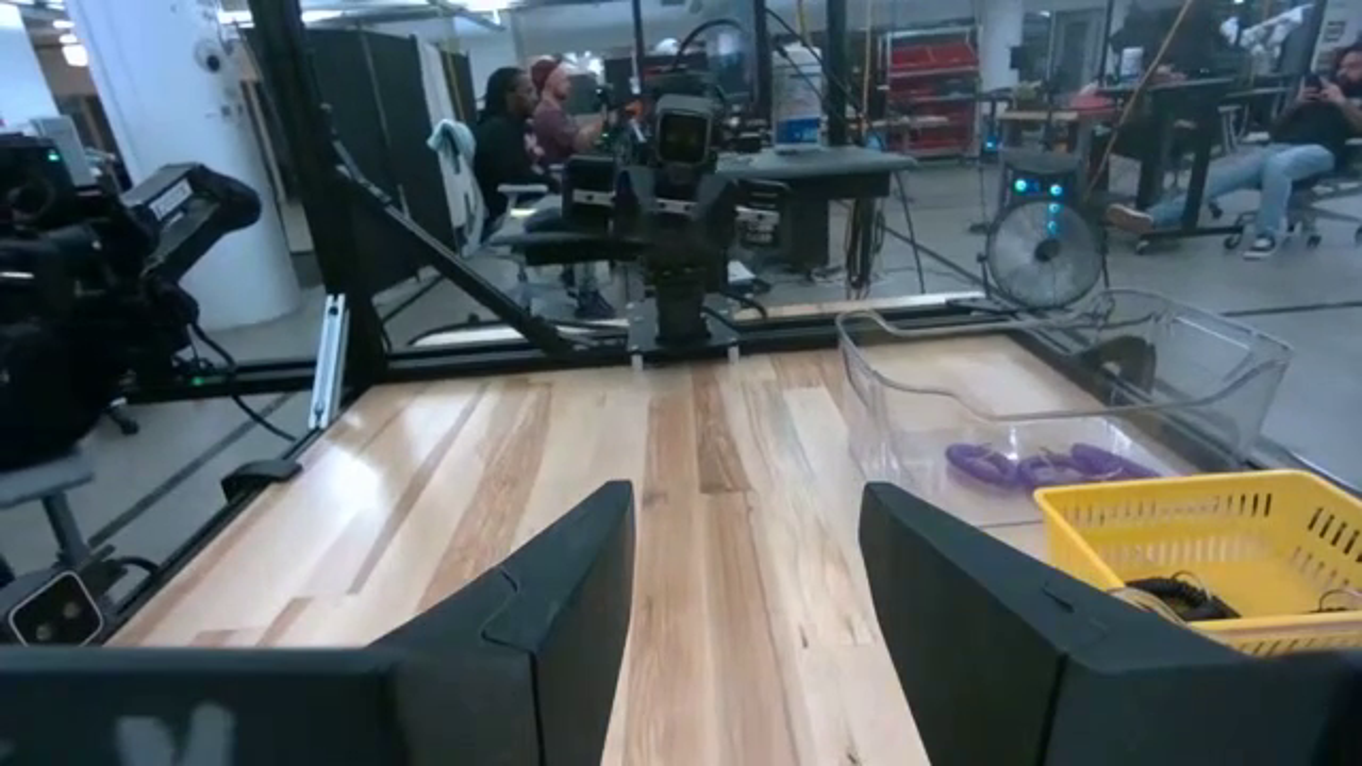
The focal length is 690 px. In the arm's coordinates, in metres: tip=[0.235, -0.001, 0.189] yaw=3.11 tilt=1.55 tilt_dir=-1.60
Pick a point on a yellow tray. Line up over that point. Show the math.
Yellow tray: at (1256, 530)
Where the gripper would land: below the picture
Offset right in the picture ≈ 0.303 m
Offset up in the picture ≈ 0.232 m
Picture right, in the arm's axes = (cos(yaw), sin(yaw)) = (cos(3.11), sin(3.11)) = (-1.000, 0.032)
Picture up, in the arm's axes = (-sin(yaw), cos(yaw)) = (-0.032, -1.000)
Move = offset right × picture right + offset up × picture up = 0.303 × (-1.000, 0.032) + 0.232 × (-0.032, -1.000) = (-0.310, -0.222) m
Goal = tip + move = (0.235, -0.001) + (-0.310, -0.222) = (-0.075, -0.223) m
Distance to move = √((-0.310)² + (-0.222)²) = 0.381 m
Already lined up (within 0.02 m)? 0.381 ≥ 0.02, so no
